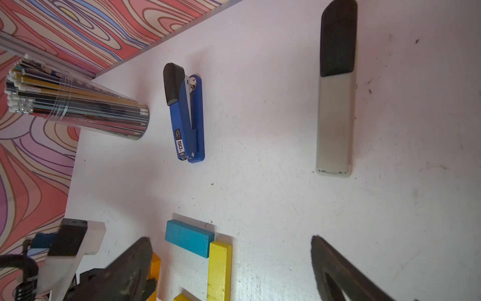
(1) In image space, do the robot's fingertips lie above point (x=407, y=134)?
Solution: No.
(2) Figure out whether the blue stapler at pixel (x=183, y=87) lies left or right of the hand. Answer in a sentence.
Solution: The side of the gripper that the blue stapler at pixel (x=183, y=87) is on is the left.
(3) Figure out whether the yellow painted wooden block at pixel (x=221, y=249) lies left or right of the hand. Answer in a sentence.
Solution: The side of the gripper that the yellow painted wooden block at pixel (x=221, y=249) is on is the left.
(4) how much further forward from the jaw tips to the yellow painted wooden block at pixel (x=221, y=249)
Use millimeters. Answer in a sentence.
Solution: The along-axis distance from the fingertips to the yellow painted wooden block at pixel (x=221, y=249) works out to 85 millimeters.
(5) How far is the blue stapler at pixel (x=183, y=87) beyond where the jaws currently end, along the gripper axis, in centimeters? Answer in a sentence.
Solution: The approach-axis offset between the TCP and the blue stapler at pixel (x=183, y=87) is 23.0 centimeters.
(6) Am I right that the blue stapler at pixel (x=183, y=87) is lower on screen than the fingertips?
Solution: No.
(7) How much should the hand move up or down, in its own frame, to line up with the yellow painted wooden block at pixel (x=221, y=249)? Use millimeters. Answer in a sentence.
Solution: The gripper's vertical error to the yellow painted wooden block at pixel (x=221, y=249), expressed in its own frame, is 124 millimeters down.
